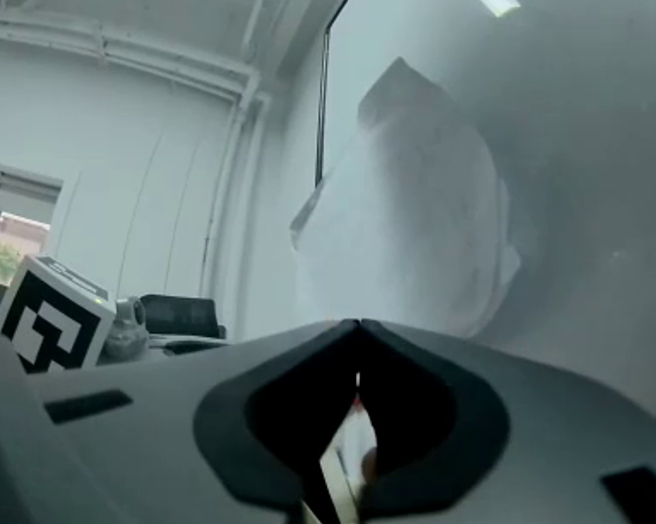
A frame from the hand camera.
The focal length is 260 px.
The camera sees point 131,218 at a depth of 1601 mm.
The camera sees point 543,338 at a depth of 92 mm.
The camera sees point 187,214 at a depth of 1770 mm.
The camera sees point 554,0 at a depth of 59 mm.
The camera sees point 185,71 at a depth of 1617 mm.
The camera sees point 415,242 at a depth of 162 mm.
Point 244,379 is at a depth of 67 mm.
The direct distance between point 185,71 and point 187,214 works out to 1200 mm.
